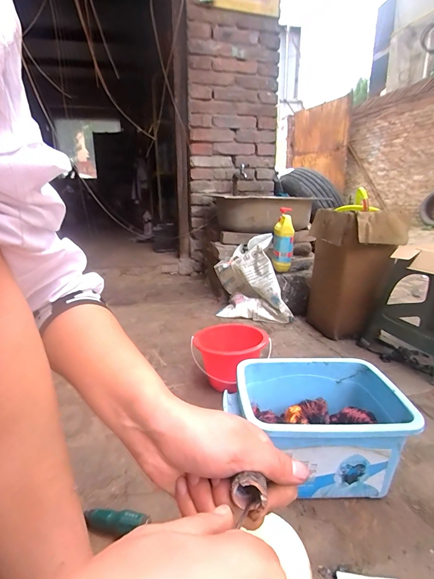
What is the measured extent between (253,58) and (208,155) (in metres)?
0.485

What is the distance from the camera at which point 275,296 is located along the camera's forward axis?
3.757ft

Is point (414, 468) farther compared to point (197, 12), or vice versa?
point (197, 12)

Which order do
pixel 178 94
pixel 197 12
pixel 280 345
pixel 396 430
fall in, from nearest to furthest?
1. pixel 396 430
2. pixel 280 345
3. pixel 197 12
4. pixel 178 94

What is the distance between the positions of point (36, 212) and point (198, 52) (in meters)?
1.603

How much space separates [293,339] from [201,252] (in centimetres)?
86.7

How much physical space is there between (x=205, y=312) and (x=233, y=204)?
53.1cm

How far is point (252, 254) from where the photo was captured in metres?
1.214

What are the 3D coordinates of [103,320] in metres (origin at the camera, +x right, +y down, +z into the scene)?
(-0.118, 0.032, 0.317)

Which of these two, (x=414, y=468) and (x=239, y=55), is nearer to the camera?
(x=414, y=468)

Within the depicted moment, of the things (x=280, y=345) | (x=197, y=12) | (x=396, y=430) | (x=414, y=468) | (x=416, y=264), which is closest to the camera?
(x=396, y=430)

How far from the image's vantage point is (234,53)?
1.440 metres

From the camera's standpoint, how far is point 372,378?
56.0cm

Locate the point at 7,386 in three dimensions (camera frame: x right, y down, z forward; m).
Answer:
(-0.143, 0.067, 0.208)

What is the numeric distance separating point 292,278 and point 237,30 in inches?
47.75

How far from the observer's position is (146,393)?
0.783 ft

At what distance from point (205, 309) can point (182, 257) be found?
597mm

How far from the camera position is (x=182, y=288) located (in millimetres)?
1585

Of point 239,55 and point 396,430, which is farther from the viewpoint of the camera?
point 239,55

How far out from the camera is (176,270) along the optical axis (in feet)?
5.894

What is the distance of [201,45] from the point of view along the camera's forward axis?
1.421 meters

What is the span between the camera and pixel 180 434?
0.214 metres

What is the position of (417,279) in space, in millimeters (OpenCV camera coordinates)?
(1157, -58, 1752)
